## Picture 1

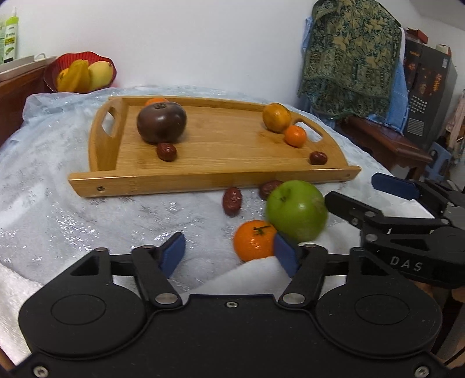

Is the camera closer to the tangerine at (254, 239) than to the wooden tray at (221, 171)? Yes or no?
yes
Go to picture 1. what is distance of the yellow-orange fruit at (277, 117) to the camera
34.7 centimetres
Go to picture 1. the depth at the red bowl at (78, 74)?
35.7 centimetres
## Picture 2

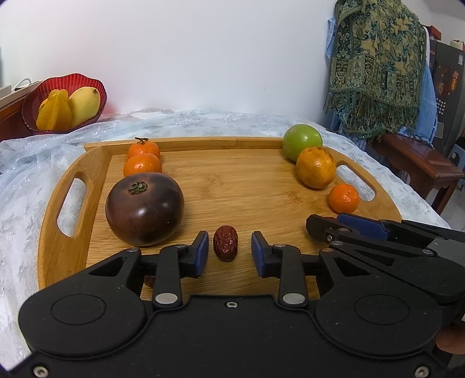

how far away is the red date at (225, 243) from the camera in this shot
15.7 centimetres
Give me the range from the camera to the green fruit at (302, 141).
27.7 centimetres
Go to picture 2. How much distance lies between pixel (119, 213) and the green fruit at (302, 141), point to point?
23.7 centimetres
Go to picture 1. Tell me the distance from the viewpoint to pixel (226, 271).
15.7 centimetres
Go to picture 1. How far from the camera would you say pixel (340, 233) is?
20.2 centimetres
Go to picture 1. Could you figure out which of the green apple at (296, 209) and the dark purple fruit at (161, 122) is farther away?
the dark purple fruit
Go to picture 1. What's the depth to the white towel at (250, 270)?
13.8 centimetres
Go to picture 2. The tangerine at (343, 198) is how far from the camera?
21.4 centimetres
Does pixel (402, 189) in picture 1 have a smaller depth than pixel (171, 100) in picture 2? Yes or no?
yes
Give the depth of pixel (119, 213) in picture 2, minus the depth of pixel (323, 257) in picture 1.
5.2 centimetres
